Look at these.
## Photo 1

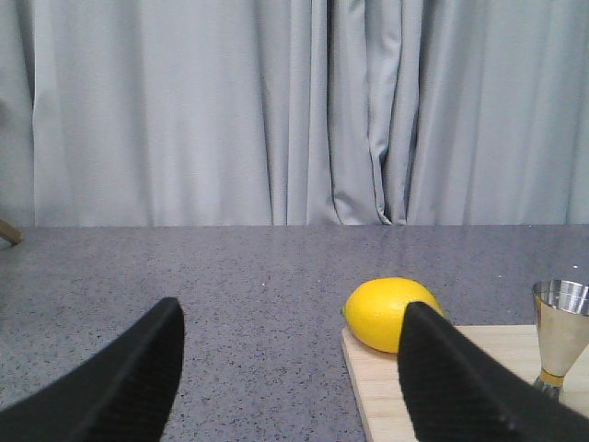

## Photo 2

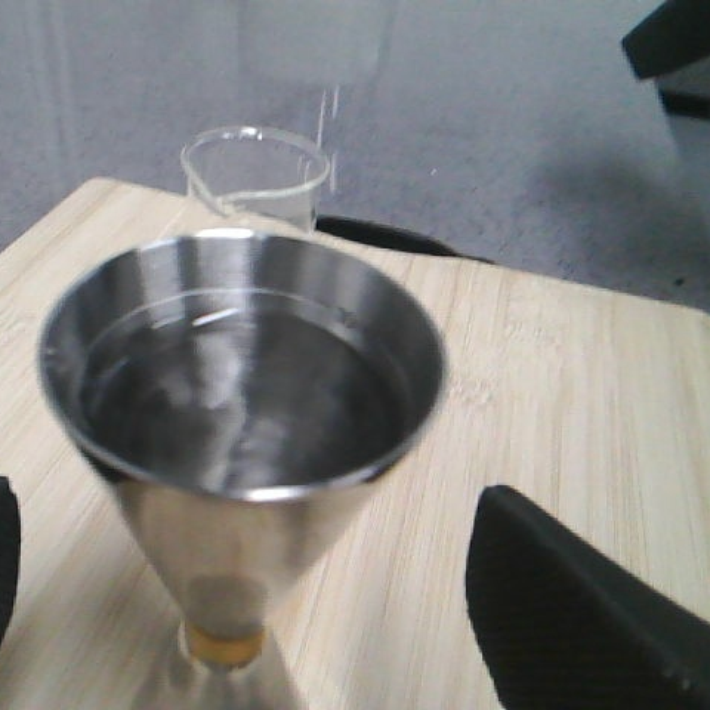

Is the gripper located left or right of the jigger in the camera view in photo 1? left
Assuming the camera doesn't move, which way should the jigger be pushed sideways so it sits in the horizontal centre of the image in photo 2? right
